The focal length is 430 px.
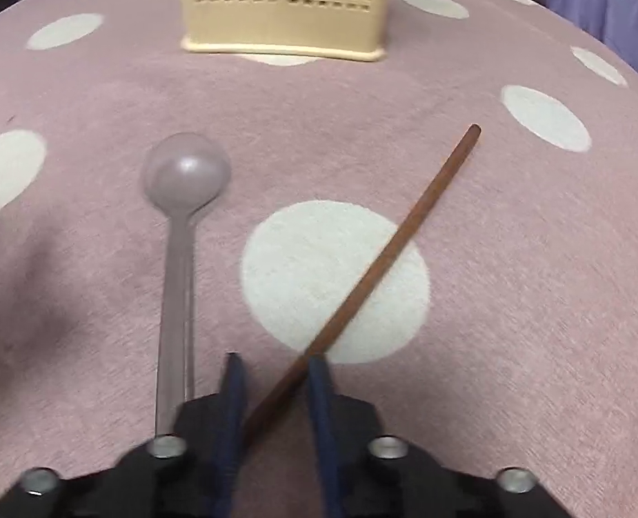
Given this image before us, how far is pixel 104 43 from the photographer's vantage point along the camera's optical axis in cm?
25.6

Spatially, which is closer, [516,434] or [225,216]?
[516,434]

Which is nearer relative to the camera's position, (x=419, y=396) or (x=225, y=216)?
(x=419, y=396)

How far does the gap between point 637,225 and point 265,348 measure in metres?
0.218

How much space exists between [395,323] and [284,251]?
0.160 ft

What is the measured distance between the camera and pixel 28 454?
10.0 cm

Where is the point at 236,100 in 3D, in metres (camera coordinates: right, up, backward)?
(-0.043, 0.086, -0.215)

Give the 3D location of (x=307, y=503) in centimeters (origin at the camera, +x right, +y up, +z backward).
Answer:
(-0.2, -6.9, -10.6)

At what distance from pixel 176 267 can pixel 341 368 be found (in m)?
0.069

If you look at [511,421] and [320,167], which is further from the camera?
[320,167]

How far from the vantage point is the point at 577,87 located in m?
0.289

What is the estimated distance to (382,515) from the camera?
66 mm

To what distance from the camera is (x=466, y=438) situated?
12.2cm

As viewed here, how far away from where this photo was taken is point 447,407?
12.8cm

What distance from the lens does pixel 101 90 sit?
216 millimetres

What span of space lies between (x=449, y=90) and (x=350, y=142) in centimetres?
9.6

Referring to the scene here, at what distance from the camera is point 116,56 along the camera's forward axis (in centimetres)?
24.2

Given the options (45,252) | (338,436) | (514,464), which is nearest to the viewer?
(338,436)

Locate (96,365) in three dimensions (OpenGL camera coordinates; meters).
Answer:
(-0.072, -0.035, -0.123)

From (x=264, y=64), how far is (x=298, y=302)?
0.167 metres

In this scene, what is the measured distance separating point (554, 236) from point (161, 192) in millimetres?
179

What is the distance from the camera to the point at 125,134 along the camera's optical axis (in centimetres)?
19.2

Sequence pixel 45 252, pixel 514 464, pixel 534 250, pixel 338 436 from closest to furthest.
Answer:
pixel 338 436 < pixel 514 464 < pixel 45 252 < pixel 534 250
